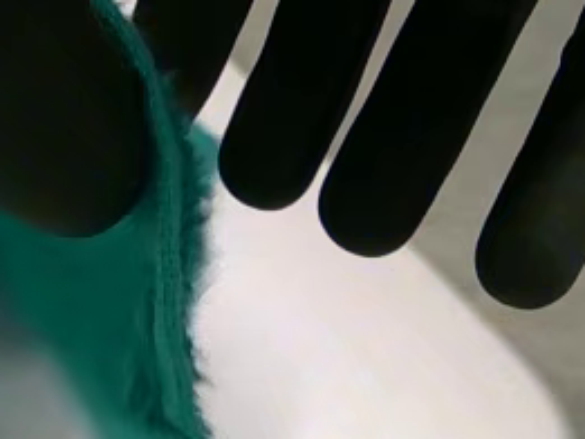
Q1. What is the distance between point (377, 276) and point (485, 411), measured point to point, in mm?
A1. 95 millimeters

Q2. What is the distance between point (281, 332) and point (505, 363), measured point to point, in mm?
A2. 237 millimeters

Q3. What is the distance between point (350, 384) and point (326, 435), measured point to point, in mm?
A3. 47 millimeters

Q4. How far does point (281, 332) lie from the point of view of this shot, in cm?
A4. 37.8 centimeters

